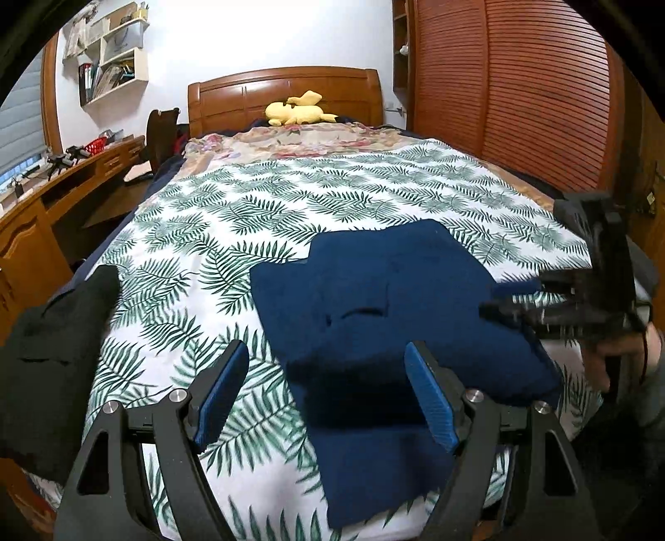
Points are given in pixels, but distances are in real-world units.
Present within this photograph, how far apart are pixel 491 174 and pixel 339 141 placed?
798 mm

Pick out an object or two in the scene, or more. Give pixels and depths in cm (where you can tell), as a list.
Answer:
- black garment (54, 354)
- slatted wardrobe (520, 83)
- wooden desk (62, 187)
- wooden headboard (249, 96): 133.5 cm
- navy blue garment (374, 300)
- yellow plush toy (297, 110): 133.5 cm

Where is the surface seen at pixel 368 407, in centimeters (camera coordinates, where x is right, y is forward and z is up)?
(2.9, 17.0, -9.0)

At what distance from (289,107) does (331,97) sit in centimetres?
34.9

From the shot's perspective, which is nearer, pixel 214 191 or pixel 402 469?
pixel 402 469

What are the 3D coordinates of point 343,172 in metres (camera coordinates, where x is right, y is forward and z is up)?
(0.047, 0.716, 0.325)

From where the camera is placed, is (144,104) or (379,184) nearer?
(379,184)

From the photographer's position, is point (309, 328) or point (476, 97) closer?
point (309, 328)

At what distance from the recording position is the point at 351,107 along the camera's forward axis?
1524mm

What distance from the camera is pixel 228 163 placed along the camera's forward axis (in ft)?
2.947

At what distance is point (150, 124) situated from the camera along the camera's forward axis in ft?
2.531

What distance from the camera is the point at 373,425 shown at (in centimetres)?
16.9

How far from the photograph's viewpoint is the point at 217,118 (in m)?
1.353

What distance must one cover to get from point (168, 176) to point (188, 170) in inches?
3.75

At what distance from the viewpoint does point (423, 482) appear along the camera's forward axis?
122mm

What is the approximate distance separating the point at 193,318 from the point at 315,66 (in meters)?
1.870

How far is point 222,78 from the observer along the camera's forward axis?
1229 mm

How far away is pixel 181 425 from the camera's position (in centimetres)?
6.1
